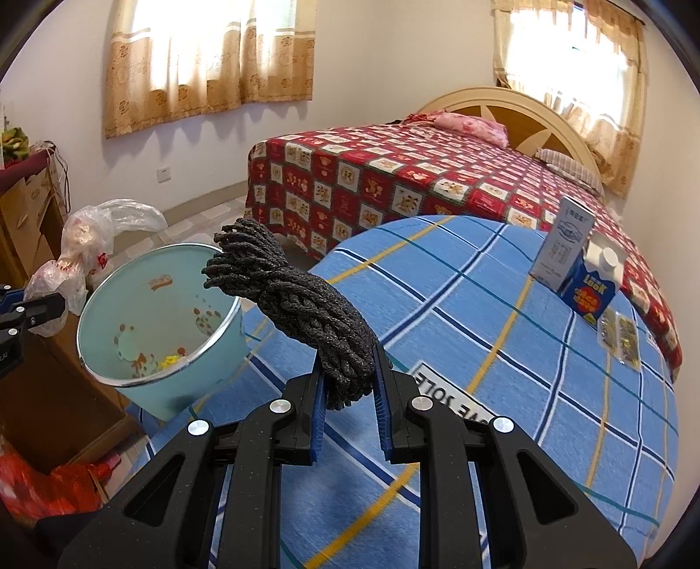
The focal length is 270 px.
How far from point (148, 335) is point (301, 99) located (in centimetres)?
207.8

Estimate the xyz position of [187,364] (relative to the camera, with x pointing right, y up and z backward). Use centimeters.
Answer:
(-13.1, -6.4, -18.9)

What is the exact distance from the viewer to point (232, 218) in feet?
5.230

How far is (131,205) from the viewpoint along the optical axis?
189 millimetres

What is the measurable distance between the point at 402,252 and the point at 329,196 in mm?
595

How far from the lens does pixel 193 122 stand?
1261 millimetres

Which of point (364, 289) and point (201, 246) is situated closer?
point (364, 289)

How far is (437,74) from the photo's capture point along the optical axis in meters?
1.891

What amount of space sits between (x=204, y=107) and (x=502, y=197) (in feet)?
5.339

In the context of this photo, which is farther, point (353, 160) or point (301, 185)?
point (301, 185)

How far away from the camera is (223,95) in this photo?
1247 mm

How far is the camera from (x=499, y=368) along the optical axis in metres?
0.209

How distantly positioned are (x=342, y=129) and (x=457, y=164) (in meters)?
0.583

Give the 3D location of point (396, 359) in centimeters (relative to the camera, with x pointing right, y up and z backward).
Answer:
(3.9, -5.7, -20.6)

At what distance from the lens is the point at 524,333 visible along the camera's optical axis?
242 millimetres

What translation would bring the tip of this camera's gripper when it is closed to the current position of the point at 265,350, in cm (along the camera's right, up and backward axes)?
(-6.5, -1.4, -7.4)

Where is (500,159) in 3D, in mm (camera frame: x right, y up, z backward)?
(854, 703, -1196)

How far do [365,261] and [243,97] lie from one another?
1.744 metres

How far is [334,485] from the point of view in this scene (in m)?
0.126

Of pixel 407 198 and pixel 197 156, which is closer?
pixel 407 198

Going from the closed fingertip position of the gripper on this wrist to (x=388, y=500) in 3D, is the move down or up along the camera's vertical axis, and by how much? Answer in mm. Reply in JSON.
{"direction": "down", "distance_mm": 89}

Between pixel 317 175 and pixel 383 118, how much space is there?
2.248m

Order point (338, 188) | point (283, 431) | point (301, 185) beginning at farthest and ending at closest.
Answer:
point (301, 185)
point (338, 188)
point (283, 431)

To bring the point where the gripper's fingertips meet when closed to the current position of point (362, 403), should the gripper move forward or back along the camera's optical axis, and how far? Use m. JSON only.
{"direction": "forward", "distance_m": 0.044}

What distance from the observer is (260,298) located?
130 millimetres

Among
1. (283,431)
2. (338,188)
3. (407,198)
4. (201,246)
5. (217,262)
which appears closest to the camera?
(283,431)

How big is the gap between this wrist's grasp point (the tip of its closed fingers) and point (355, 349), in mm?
29
